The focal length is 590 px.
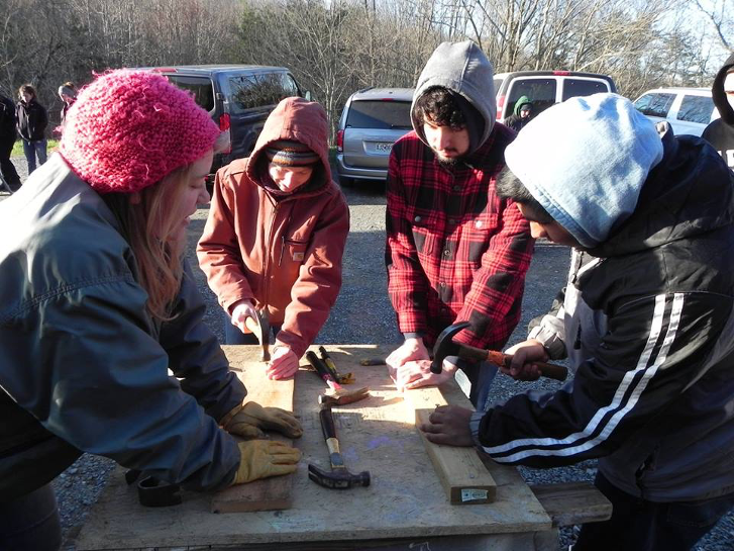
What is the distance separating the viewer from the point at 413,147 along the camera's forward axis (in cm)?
240

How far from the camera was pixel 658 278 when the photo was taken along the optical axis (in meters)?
1.33

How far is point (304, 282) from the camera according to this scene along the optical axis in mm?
2514

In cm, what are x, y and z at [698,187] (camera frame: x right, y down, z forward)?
(74, -20, 133)

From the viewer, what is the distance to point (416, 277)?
251cm

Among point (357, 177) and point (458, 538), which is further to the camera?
point (357, 177)

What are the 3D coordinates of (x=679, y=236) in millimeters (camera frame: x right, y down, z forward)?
(692, -87, 1312)

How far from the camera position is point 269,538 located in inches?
54.0

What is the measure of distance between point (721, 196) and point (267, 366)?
62.7 inches

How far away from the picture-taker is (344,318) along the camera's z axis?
5.71 m

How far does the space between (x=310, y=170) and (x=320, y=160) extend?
0.06 meters

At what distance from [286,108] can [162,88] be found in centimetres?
122

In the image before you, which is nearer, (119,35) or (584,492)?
(584,492)

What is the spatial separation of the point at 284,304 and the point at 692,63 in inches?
1040

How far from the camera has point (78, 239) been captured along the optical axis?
3.74 feet

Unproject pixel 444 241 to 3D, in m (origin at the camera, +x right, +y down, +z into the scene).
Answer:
(0.32, -0.14, 2.43)

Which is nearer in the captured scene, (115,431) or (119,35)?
(115,431)

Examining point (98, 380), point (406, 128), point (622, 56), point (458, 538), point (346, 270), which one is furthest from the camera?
point (622, 56)

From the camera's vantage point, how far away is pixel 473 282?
7.75 feet

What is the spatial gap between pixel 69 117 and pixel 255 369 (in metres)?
1.20

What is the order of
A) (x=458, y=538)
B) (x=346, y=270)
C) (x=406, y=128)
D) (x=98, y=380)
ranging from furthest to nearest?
(x=406, y=128) → (x=346, y=270) → (x=458, y=538) → (x=98, y=380)

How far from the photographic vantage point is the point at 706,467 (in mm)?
1589

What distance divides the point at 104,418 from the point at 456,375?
143 cm
